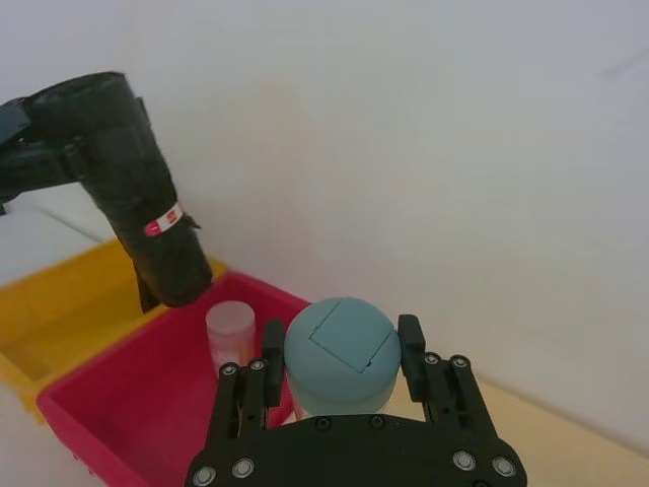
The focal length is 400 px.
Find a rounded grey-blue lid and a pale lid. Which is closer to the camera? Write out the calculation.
Rounded grey-blue lid: at (341, 356), depth ~ 15.3 cm
Pale lid: at (228, 330), depth ~ 39.1 cm
Comparison: 15.3 < 39.1
Closer to the camera: rounded grey-blue lid
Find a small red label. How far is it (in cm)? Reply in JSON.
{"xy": [162, 221], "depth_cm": 25.0}
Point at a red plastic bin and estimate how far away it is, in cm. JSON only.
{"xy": [100, 406], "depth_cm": 37.7}
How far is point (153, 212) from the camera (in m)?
0.24
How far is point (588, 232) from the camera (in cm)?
28.0
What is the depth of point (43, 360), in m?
0.44
